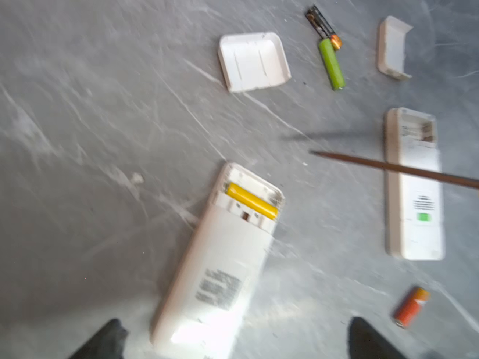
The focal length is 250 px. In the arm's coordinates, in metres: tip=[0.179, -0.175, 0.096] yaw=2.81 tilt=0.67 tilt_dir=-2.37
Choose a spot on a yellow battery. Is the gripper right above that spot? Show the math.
Yellow battery: pixel (251, 202)
Where the gripper would land: (196, 288)
Gap right in the image ~ 0.039 m
Gap up in the image ~ 0.055 m
Image right, in the arm's axes = (cos(yaw), sin(yaw)) = (cos(2.81), sin(2.81)) = (-0.946, 0.326)
Image up, in the arm's axes = (-sin(yaw), cos(yaw)) = (-0.326, -0.946)
Move = gap right * image right + gap up * image up = 0.039 * (-0.946, 0.326) + 0.055 * (-0.326, -0.946) = (-0.055, -0.039) m
New position = tip + move = (0.179, -0.175) + (-0.055, -0.039) = (0.124, -0.214) m
Distance to move = sqrt((-0.055)**2 + (-0.039)**2) = 0.067 m
Lined up (within 0.02 m)? 0.067 >= 0.02, so no
